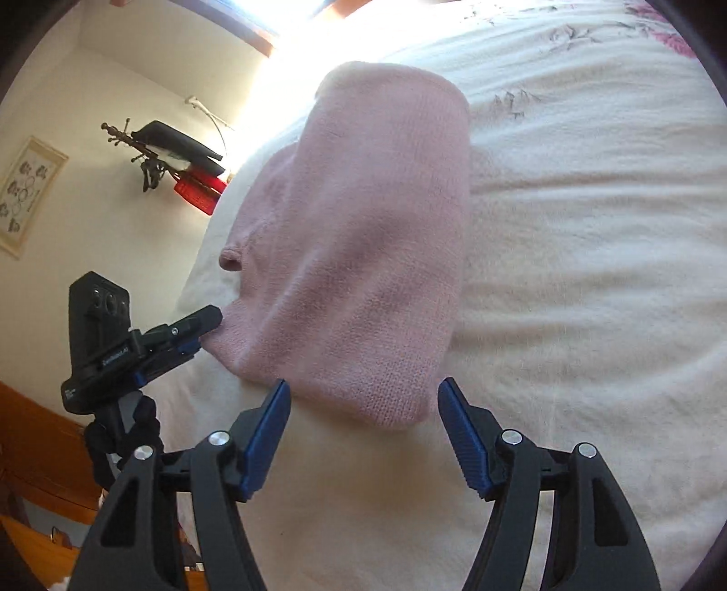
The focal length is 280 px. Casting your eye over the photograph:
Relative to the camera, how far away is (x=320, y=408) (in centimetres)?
20.1

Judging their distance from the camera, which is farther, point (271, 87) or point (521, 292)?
point (271, 87)

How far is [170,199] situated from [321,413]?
2276 millimetres

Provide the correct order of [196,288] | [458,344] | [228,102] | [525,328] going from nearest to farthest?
[525,328] < [458,344] < [196,288] < [228,102]

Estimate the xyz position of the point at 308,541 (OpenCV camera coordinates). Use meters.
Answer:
(-0.045, 0.189, 0.167)

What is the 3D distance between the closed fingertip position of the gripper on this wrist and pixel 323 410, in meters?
0.09

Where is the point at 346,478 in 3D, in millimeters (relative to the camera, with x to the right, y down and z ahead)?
(-13, 121, 174)

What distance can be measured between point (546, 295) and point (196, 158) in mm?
2064

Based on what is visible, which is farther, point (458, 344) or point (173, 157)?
point (173, 157)

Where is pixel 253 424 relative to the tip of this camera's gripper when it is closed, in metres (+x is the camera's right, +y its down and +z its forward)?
(-0.040, 0.004, -0.041)

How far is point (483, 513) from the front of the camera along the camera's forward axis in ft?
0.37

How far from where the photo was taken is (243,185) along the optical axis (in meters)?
0.52

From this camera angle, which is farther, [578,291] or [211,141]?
[211,141]

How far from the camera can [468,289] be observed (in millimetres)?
170

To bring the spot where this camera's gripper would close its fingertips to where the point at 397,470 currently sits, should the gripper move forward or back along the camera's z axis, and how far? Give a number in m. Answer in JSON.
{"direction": "forward", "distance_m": 0.027}

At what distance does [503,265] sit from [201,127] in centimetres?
265.7

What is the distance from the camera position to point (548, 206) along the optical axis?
145 mm

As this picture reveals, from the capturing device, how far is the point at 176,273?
1809 mm

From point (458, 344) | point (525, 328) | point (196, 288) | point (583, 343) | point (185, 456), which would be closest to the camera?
point (185, 456)

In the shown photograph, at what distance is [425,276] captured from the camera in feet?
0.50

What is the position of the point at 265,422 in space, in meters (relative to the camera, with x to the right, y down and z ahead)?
(-0.036, 0.041, 0.092)

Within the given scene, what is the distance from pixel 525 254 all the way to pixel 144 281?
2.31m

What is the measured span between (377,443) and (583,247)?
18.1 cm

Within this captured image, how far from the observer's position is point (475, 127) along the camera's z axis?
20.5 centimetres

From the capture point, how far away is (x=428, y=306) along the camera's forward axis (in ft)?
0.50

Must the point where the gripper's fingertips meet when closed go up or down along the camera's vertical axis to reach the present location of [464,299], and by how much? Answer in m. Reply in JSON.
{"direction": "up", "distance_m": 0.043}

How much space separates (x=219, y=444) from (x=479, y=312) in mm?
151
